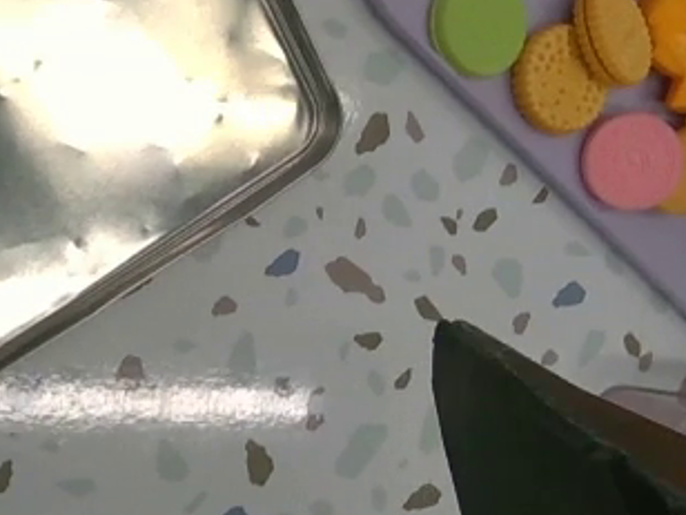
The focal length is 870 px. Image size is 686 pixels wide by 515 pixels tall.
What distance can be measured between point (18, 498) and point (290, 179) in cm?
15.3

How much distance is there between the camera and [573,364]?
423 millimetres

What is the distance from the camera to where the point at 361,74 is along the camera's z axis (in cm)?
35.1

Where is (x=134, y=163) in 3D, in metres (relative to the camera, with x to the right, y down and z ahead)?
(-0.075, -0.034, 0.306)

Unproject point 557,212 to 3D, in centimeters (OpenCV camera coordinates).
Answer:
(9.6, -2.1, 40.9)

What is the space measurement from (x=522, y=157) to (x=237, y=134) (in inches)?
5.23

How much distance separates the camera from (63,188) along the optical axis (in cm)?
29.4

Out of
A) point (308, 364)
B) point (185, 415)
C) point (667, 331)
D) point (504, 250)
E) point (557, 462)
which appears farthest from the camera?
point (667, 331)

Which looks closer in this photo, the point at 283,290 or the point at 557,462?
the point at 557,462

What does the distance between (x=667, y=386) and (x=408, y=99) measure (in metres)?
0.205

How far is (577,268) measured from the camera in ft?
1.374

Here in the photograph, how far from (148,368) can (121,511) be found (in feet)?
0.176

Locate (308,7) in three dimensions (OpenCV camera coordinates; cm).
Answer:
(-1.4, -9.8, 33.6)

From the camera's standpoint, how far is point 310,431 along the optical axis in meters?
0.357

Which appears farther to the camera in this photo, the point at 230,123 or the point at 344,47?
the point at 344,47

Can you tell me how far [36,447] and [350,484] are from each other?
0.132 metres

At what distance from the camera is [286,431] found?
1.152 feet

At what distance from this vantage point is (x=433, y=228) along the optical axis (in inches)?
14.80

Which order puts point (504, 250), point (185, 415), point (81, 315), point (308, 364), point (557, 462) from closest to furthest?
point (557, 462), point (81, 315), point (185, 415), point (308, 364), point (504, 250)

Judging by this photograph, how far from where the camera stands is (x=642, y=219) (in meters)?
0.432

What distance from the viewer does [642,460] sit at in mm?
91

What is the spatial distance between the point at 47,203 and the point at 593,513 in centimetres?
24.1

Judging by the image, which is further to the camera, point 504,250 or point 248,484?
point 504,250
